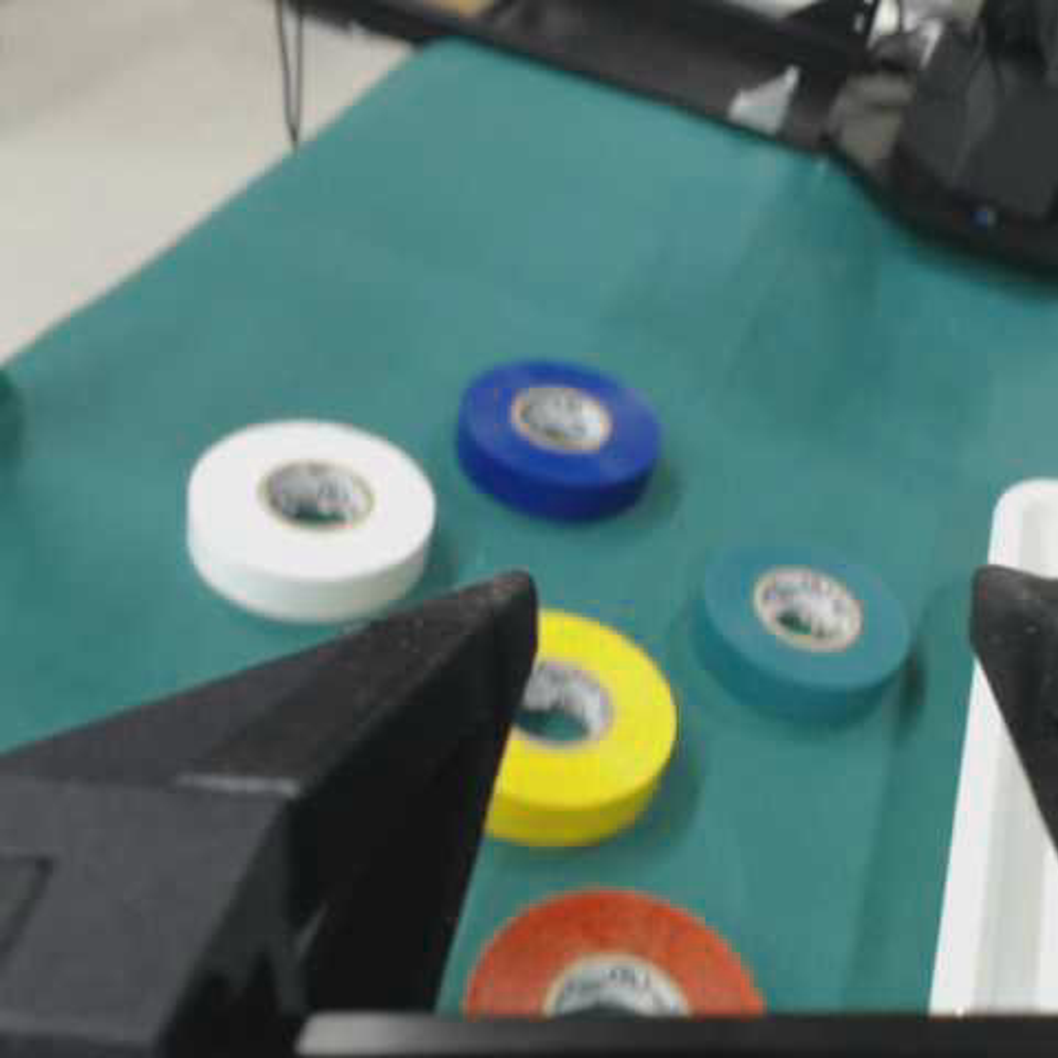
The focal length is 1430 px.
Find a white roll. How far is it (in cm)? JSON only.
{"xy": [311, 519], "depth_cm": 47.8}
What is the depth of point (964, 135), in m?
0.754
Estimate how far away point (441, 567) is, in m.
0.475
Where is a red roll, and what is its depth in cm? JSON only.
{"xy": [613, 970], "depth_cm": 35.8}
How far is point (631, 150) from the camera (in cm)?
74.5
